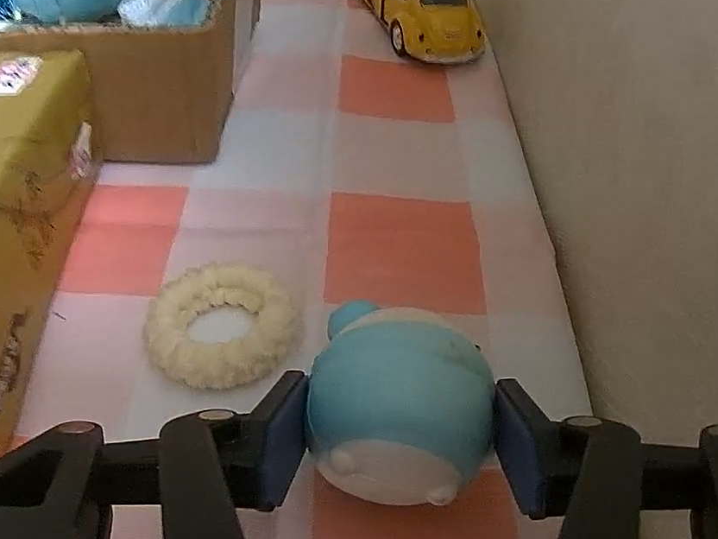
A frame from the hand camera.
Which is wider in real life, the yellow toy car or the round blue-and-white plush toy?
The yellow toy car

The location of the round blue-and-white plush toy located at 399,399: how do I move the yellow toy car located at 425,6 there, using the camera's left/right, up/down and forward/back?
Left 1.1 centimetres, down 15.3 centimetres, back 20.0 centimetres

